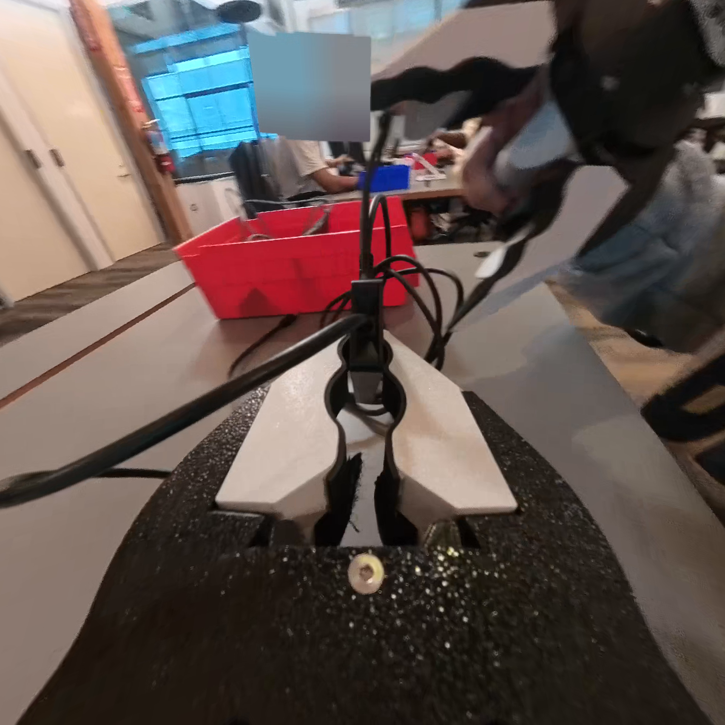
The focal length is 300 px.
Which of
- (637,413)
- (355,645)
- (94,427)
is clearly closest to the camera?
(355,645)

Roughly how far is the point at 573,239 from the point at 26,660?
322 mm

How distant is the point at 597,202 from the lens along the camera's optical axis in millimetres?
140

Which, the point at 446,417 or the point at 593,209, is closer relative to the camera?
the point at 446,417

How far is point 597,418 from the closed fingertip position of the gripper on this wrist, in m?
0.192

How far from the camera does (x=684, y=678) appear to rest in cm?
11.7

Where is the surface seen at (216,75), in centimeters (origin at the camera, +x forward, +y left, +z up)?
(429.5, 206.6, 405.5)

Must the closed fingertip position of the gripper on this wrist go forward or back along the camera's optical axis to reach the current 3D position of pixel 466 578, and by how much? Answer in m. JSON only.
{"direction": "back", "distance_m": 0.103}

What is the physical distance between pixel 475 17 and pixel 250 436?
0.181 metres

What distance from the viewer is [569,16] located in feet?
0.424

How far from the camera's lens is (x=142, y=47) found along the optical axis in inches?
154.84

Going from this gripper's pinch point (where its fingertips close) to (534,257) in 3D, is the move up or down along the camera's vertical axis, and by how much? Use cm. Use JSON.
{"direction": "up", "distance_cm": 3.2}

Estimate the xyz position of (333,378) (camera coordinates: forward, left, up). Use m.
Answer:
(0.100, 0.009, -0.005)

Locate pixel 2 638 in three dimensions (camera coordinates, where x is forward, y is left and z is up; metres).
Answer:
(0.151, 0.179, -0.137)

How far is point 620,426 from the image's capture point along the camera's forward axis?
0.213 meters

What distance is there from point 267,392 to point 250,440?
0.78 inches

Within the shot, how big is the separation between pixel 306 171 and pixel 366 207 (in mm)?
1933

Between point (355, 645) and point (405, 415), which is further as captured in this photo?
point (405, 415)

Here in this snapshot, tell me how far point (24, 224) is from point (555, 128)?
465.4 cm

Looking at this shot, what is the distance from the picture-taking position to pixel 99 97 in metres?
3.639

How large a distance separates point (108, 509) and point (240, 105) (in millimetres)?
5987

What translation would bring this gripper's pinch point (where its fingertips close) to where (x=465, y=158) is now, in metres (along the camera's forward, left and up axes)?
(0.047, -0.067, 0.118)

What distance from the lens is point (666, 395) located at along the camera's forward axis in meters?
0.238

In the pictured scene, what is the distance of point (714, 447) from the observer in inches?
7.97

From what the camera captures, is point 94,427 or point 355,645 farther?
point 94,427

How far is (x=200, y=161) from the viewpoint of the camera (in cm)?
441.4

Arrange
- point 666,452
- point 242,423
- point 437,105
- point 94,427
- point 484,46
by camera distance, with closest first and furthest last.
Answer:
point 242,423 → point 484,46 → point 437,105 → point 666,452 → point 94,427
